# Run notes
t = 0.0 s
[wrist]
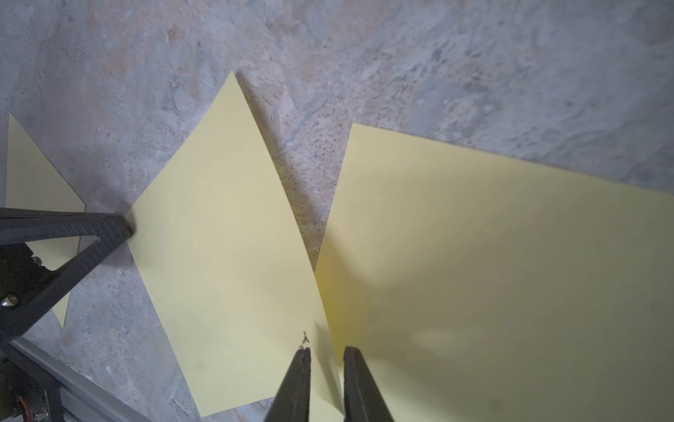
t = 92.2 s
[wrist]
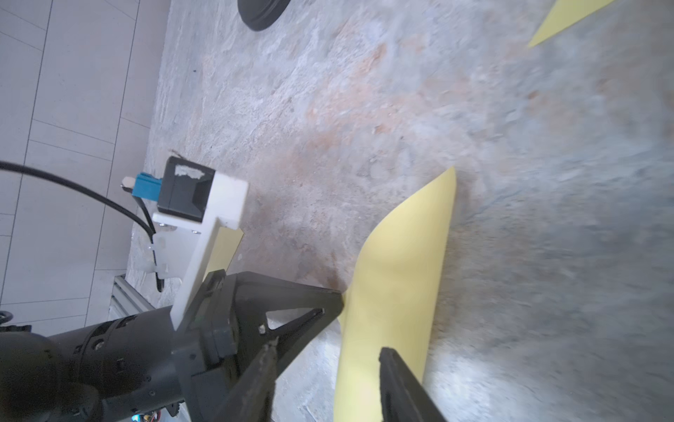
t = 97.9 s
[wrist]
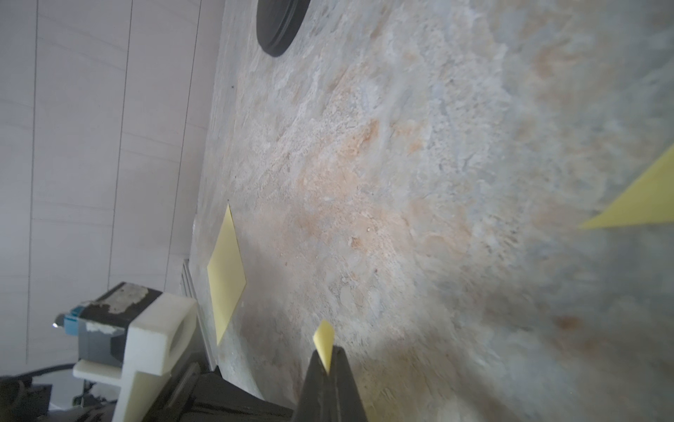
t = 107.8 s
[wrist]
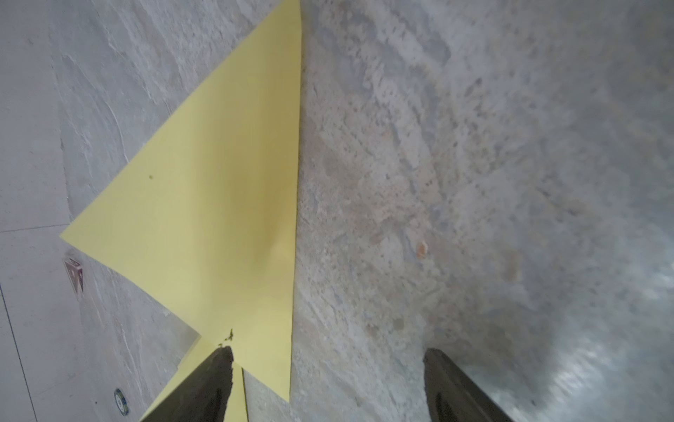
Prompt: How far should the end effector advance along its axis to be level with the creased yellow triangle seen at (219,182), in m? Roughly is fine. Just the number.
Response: 0.07

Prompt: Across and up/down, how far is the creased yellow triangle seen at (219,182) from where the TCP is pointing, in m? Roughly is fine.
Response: left 0.06, then up 0.05

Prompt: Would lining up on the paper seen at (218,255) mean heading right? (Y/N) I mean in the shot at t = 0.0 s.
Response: N.

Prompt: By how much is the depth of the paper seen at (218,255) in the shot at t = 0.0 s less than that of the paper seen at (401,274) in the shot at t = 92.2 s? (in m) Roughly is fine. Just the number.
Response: 0.02

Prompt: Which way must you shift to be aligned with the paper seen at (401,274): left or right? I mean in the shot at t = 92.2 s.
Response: right

